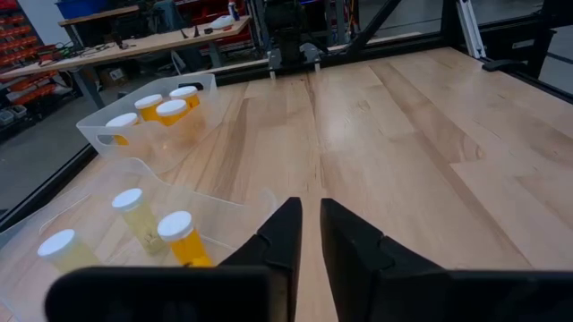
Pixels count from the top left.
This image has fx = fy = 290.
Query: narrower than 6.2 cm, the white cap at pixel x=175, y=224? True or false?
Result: true
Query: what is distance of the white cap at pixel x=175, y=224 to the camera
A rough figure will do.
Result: 22 cm
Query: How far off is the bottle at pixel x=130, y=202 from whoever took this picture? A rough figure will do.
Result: 26 cm
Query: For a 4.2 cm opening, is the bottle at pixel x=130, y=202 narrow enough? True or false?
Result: true
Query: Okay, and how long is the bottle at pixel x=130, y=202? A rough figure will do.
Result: 7 cm
